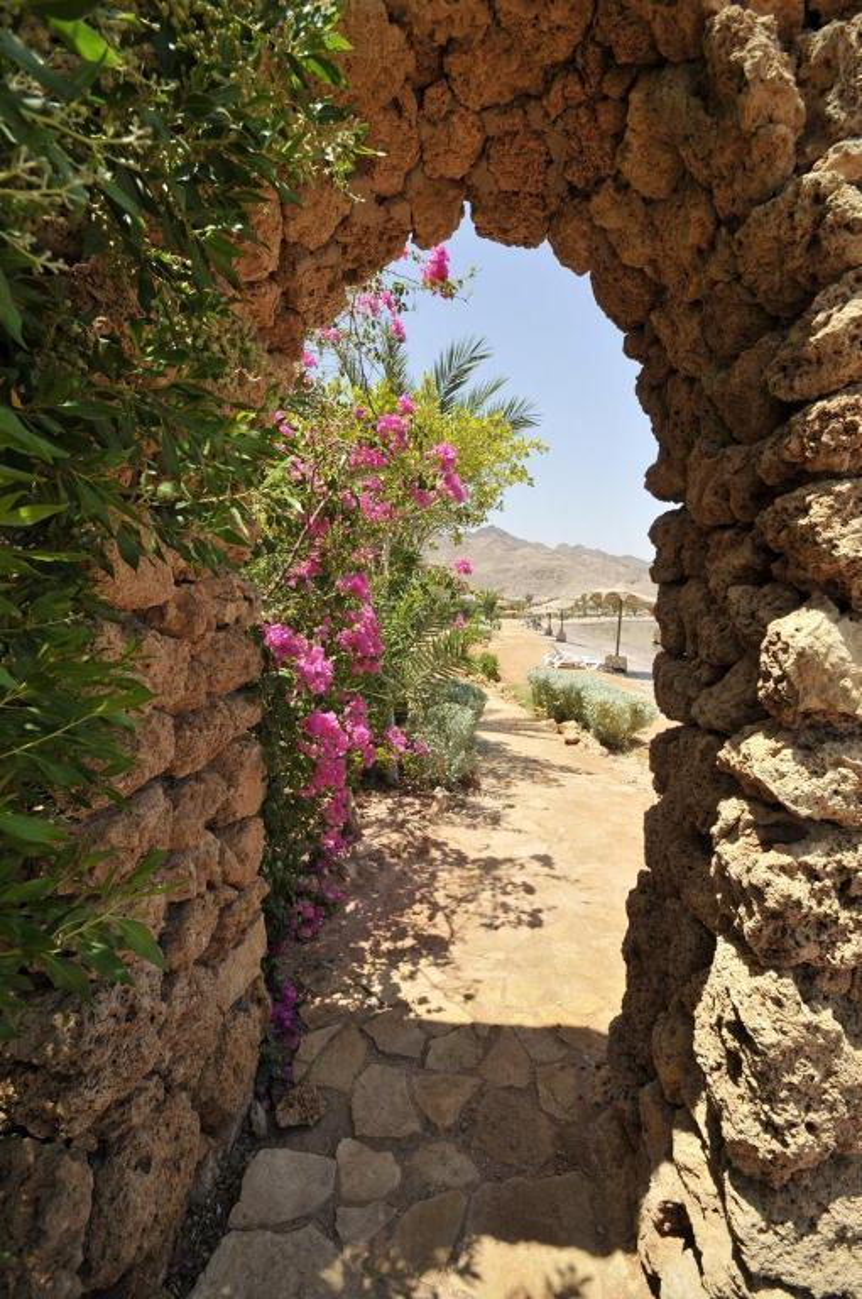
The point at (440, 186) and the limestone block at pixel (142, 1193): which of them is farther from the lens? point at (440, 186)
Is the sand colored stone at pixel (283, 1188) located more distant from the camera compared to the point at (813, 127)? Yes.
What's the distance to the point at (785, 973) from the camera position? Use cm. 141.7
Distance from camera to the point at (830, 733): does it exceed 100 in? No.
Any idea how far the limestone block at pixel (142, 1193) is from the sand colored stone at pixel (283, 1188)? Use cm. 44.3
